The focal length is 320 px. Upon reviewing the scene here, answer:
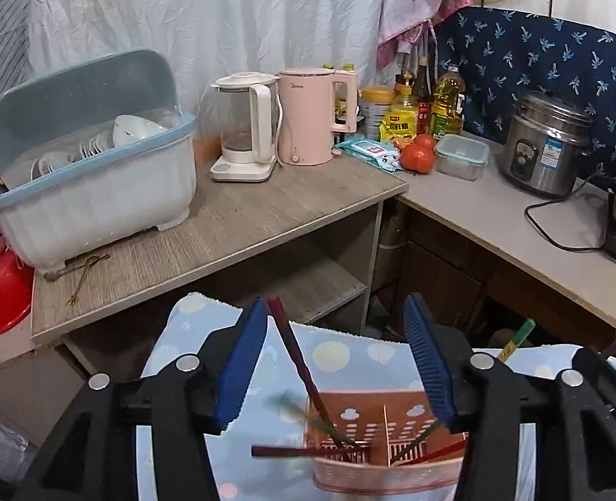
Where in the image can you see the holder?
(385, 466)

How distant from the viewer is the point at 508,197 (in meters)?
0.704

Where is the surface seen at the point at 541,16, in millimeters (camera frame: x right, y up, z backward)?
(744, 737, -610)

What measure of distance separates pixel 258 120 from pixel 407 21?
739 mm

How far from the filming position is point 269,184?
0.694 meters

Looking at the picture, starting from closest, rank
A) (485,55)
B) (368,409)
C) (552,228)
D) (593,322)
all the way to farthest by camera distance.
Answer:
1. (368,409)
2. (593,322)
3. (552,228)
4. (485,55)

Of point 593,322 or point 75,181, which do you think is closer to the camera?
point 75,181

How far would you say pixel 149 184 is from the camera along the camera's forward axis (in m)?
0.469

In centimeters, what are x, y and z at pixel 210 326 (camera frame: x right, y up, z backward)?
(-14.2, -11.1, -44.2)

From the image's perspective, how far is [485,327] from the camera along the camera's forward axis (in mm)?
931

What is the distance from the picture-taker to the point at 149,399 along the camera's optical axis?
0.073 meters

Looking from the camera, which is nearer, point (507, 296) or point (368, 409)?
point (368, 409)

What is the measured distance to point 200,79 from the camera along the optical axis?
2.216ft

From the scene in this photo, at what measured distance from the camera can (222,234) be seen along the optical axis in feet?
1.810

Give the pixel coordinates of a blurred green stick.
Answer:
[302,414]

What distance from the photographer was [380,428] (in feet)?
0.834

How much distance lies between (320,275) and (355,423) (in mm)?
710

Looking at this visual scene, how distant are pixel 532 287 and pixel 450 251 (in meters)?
0.262

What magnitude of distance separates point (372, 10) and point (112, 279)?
41.07 inches
